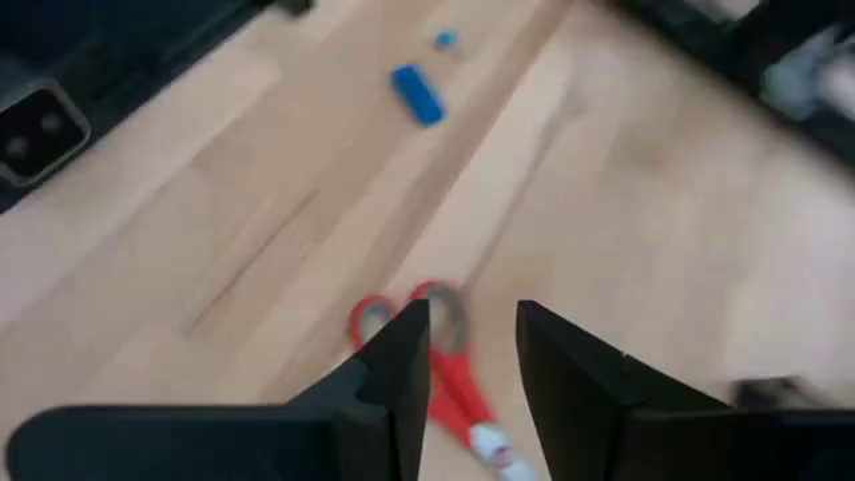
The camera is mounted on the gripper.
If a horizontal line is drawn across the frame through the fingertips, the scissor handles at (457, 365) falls below it.
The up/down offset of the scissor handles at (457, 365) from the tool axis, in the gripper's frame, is 10.0 cm down.
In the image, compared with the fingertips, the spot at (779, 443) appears lower.
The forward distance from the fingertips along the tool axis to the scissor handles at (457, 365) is 11.5 cm.
